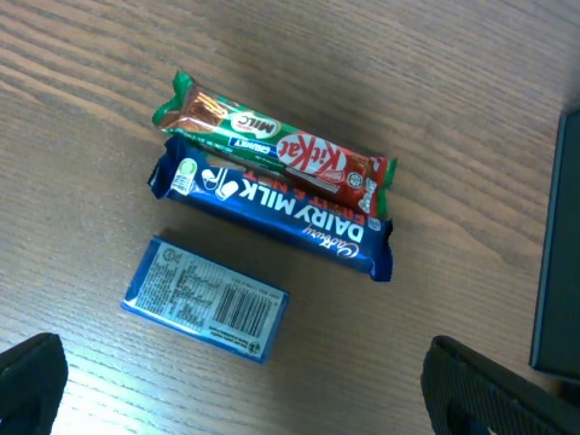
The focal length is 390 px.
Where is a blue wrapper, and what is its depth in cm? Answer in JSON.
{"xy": [231, 192], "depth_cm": 21.2}
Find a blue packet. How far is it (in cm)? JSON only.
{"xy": [187, 294], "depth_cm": 19.3}
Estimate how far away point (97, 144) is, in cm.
22.3
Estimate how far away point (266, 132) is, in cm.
21.7
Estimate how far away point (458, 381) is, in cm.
7.9
